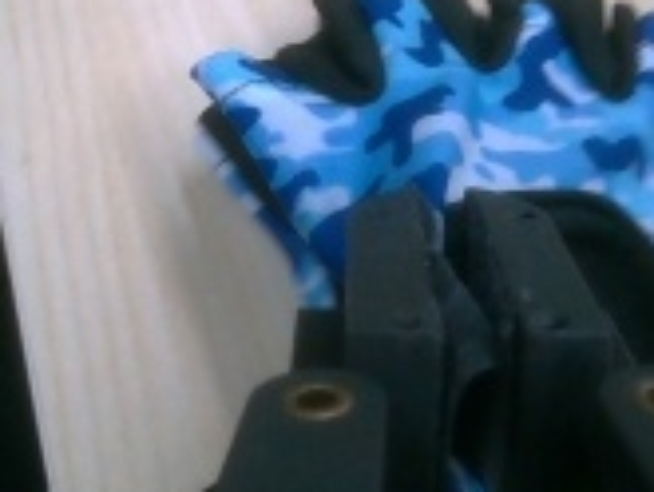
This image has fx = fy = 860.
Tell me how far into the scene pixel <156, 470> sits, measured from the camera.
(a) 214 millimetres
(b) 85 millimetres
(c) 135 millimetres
c
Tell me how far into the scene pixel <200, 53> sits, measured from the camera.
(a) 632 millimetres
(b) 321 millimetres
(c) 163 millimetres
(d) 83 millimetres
c
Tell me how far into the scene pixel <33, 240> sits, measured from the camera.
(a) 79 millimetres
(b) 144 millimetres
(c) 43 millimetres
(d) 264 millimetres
b
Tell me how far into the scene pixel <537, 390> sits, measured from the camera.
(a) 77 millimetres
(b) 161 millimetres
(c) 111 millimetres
a
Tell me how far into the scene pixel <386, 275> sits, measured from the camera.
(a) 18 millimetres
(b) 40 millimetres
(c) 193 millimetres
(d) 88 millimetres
d
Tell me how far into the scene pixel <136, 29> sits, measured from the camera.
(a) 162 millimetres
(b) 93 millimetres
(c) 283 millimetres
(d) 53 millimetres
a
